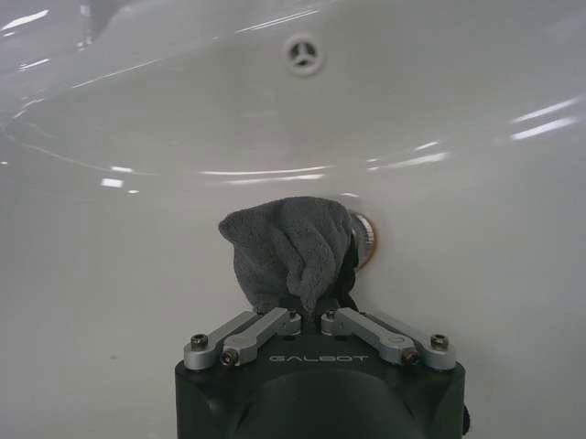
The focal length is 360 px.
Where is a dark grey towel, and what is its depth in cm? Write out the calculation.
Location: (291, 241)
Endpoints: (235, 272), (350, 240)
Size in pixels = sqrt((350 - 235)**2 + (272 - 240)**2) = 119 px
Physical size ~ 7.5 cm
Depth = focal length * physical size / size in pixels = 360 * 7.5 / 119 = 22.7 cm
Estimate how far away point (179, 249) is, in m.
0.29
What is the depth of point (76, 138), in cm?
28.8
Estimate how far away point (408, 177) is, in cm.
26.3
